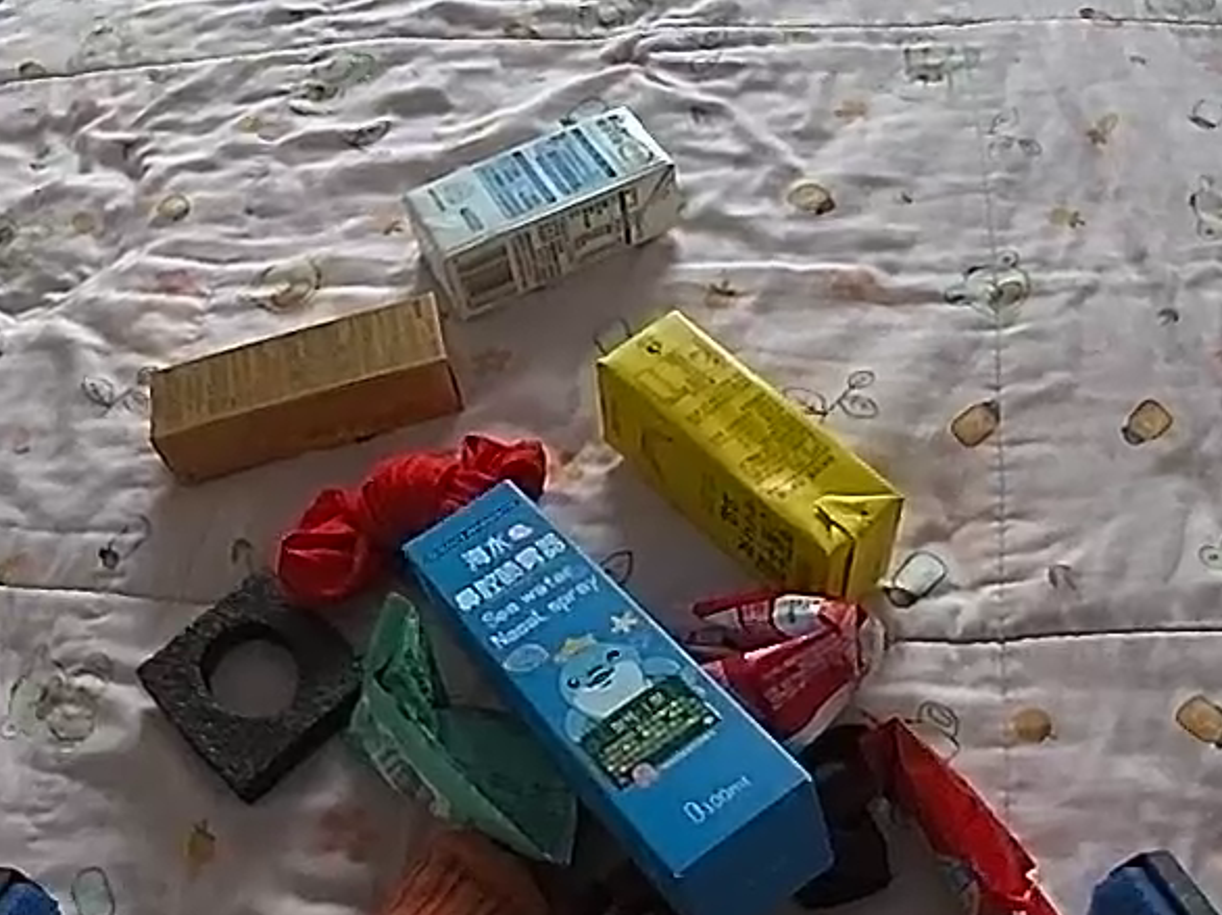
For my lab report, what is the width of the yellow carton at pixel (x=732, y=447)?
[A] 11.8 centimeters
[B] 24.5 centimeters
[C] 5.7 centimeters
[C]
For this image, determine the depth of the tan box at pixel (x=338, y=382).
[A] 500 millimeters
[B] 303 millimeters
[A]
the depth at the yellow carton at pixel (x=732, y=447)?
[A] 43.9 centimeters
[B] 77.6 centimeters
[A]
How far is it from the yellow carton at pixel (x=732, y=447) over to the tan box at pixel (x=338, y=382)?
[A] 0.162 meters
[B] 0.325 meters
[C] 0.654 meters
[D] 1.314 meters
[A]
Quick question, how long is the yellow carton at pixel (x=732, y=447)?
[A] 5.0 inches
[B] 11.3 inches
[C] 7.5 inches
[A]
